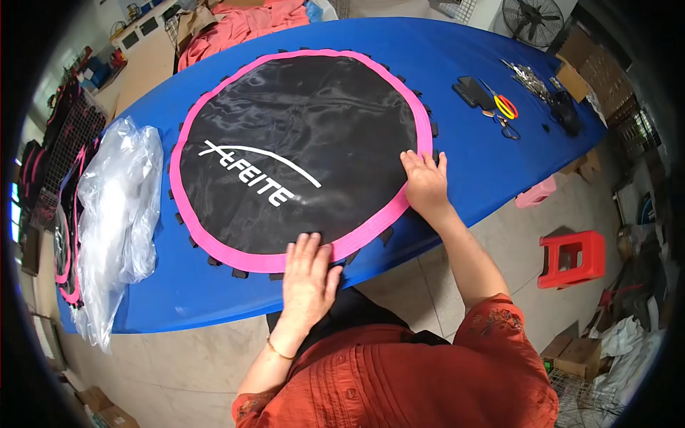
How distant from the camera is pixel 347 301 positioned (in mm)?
540

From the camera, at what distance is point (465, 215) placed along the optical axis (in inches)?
19.19

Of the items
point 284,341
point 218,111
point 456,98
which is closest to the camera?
point 284,341

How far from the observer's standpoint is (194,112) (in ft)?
1.690

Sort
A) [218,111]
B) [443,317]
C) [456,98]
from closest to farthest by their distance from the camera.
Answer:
[218,111], [456,98], [443,317]

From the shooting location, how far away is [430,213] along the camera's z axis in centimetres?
39.3

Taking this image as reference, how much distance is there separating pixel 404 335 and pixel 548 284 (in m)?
1.592

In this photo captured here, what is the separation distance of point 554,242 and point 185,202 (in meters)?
2.170

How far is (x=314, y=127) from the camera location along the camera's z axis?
0.513 meters

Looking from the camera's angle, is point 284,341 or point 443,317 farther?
point 443,317

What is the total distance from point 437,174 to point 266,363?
48.8 centimetres

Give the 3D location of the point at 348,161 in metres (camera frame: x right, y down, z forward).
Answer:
(-0.005, -0.115, 0.486)

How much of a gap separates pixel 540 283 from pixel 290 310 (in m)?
1.792

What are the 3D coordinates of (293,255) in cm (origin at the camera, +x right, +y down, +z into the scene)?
(-10.2, 7.7, 38.0)

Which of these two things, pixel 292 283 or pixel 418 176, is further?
pixel 418 176

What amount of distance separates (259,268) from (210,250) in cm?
12.3

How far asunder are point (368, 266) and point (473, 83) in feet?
2.491

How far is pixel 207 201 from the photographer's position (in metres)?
0.446

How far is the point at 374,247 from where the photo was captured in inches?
17.06

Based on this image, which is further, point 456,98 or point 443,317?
point 443,317

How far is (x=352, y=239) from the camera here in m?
0.430

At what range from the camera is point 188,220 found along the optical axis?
421mm

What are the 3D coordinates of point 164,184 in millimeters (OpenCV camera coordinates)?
(-520, -77, 447)
